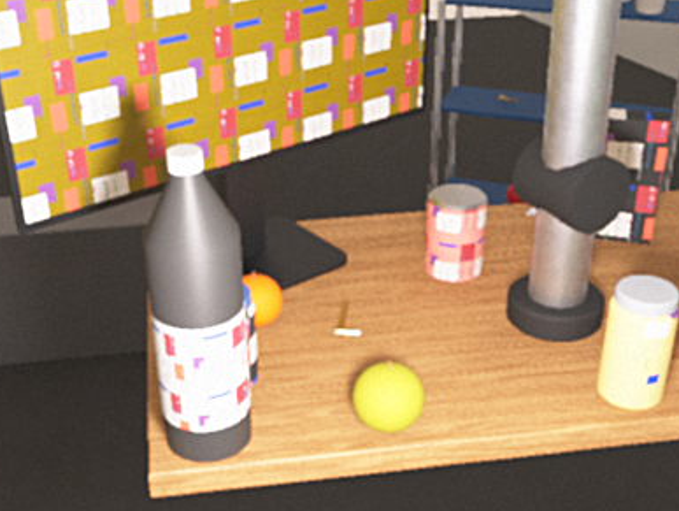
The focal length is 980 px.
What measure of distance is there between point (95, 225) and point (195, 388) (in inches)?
67.76

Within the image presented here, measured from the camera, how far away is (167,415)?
0.946 m

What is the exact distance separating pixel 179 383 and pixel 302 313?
0.310m

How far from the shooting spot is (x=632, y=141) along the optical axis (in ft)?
4.237

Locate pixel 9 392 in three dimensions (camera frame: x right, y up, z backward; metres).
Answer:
(-0.881, -0.365, -2.571)

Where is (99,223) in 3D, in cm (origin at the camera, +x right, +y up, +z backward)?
(-63.2, 8.3, -255.2)

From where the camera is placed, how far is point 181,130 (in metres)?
1.154

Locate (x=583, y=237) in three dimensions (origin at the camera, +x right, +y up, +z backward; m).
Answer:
(0.272, 0.019, -1.102)

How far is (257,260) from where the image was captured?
51.04 inches

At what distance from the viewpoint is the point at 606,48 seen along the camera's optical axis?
997 mm

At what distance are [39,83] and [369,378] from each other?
1.512ft

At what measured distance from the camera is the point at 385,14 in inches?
50.66

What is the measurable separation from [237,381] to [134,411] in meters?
1.652

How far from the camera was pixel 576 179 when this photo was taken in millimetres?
1044

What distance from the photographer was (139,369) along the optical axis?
8.740 ft

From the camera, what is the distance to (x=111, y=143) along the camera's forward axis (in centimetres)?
110.1
